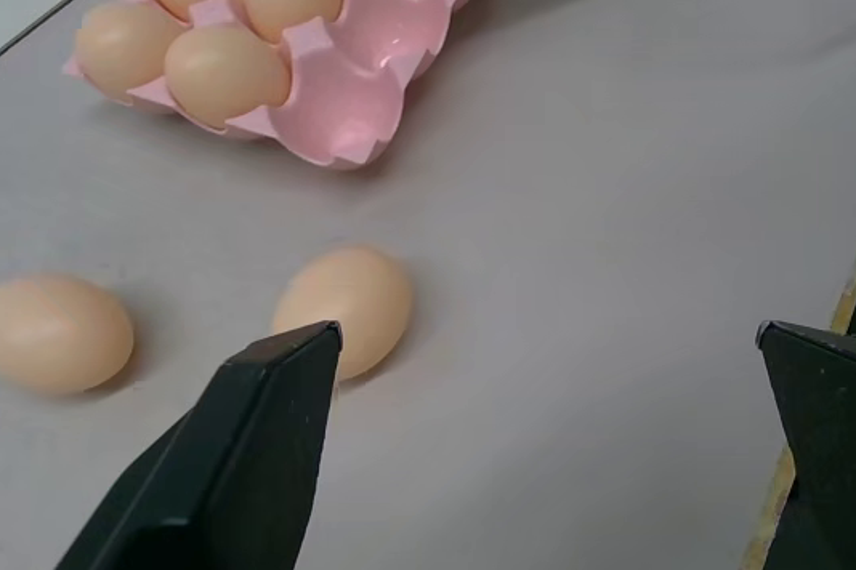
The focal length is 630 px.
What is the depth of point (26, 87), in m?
0.277
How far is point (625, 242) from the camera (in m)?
0.228
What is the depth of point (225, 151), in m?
0.259
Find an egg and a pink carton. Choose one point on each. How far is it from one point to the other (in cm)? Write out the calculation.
Egg: pixel (358, 287), depth ≈ 19.2 cm
Pink carton: pixel (355, 63), depth ≈ 24.8 cm
Difference across the image ≈ 9.3 cm
Depth difference = 24.8 − 19.2 = 5.6 cm
Total distance = √(difference across the image² + depth difference²) = √(9.3² + 5.6²) = 10.9 cm
